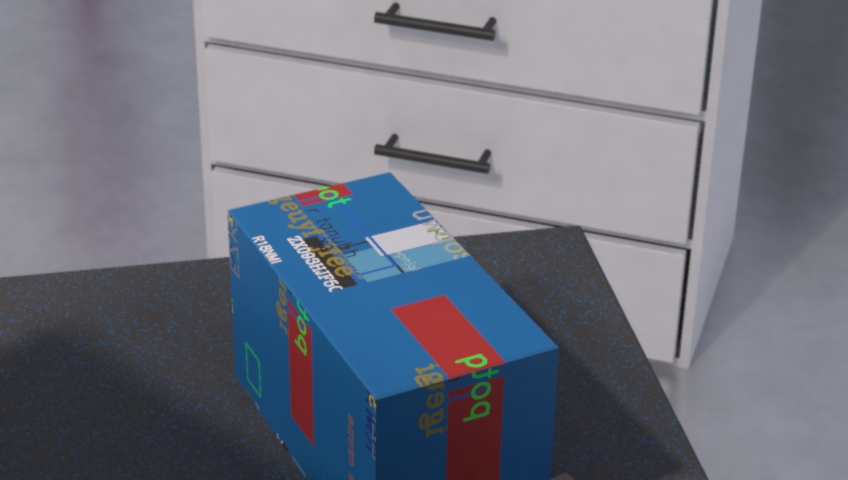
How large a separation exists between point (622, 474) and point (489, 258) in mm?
153

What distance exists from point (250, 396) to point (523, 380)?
0.464ft

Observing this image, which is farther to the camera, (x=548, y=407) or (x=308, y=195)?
(x=308, y=195)

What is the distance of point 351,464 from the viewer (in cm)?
62.2

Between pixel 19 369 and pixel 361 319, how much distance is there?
17.5cm

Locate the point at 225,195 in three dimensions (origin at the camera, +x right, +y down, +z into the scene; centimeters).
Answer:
(-20.8, -4.7, 192.7)

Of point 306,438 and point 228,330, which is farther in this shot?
point 228,330

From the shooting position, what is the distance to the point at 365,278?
0.644 meters

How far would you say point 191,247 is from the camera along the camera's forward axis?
6.733ft

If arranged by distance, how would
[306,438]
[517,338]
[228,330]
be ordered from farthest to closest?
[228,330]
[306,438]
[517,338]

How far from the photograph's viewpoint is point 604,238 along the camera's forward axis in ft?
5.960

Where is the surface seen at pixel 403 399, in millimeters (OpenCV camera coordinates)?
(-7, 51, 591)

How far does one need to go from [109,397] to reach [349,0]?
3.580 ft

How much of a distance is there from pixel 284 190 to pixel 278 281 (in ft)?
4.127

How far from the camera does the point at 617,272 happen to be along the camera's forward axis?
1.825 m

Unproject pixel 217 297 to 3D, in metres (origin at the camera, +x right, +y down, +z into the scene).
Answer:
(-0.087, 0.024, 0.772)

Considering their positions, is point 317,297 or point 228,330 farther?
point 228,330

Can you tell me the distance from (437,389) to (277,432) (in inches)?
4.46

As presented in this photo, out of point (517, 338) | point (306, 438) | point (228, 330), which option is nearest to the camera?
point (517, 338)

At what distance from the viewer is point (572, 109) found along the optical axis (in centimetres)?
174.8

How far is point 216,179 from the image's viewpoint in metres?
1.920

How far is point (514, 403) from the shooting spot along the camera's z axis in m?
0.615

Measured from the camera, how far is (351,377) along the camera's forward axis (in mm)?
602
